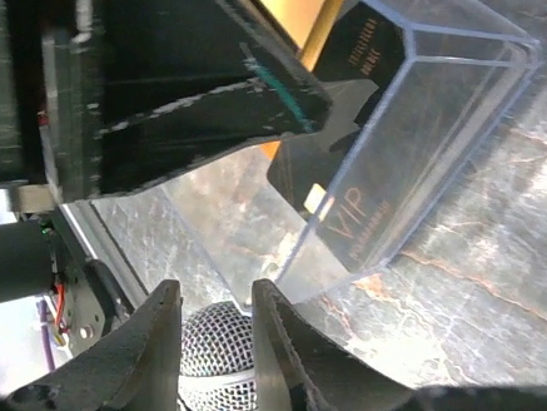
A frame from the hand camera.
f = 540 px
The distance between the lens and pixel 276,38 is 5 in.
Pixel 185,88 has a depth from the camera of 5 in.
From the lens, pixel 498,208 is about 7 in away.
The distance from the camera to pixel 26,265 is 16 in.
